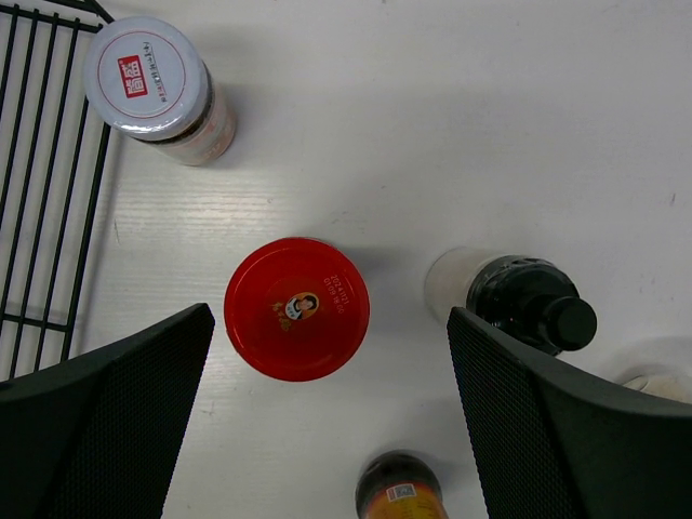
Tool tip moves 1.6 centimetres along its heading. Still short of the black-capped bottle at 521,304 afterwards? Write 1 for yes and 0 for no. 1
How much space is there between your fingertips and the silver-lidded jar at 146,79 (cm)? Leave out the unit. 16.2
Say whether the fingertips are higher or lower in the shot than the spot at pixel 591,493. higher
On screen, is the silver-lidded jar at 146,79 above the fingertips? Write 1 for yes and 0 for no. 1
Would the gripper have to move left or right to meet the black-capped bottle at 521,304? right
